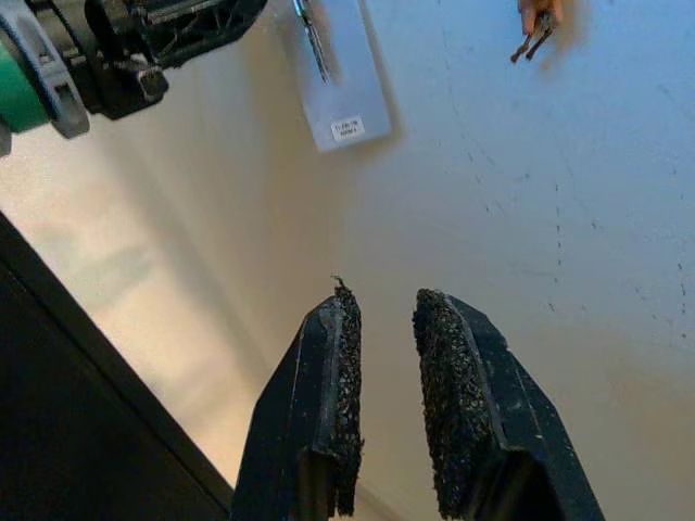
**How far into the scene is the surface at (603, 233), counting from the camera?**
0.193 metres, roughly.

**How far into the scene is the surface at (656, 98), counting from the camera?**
0.151 metres, roughly.

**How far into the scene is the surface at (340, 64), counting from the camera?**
0.245 metres, roughly.

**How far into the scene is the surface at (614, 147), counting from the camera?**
0.169 metres, roughly.

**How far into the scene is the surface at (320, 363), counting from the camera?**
0.080 metres, roughly.

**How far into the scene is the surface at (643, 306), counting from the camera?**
0.198 metres, roughly.

